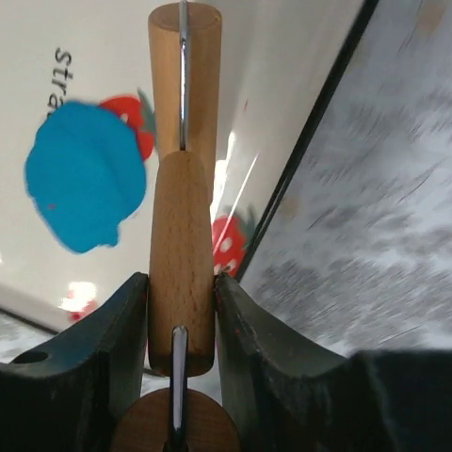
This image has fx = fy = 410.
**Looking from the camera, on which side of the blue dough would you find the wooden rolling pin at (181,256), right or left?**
Right.

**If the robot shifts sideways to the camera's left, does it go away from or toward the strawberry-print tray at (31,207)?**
Toward.

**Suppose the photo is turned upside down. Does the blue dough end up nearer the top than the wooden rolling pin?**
No.

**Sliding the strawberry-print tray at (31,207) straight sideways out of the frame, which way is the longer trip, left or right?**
Right.

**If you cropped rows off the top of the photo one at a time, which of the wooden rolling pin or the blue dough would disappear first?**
The blue dough.

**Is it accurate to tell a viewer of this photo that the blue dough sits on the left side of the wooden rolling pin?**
Yes.

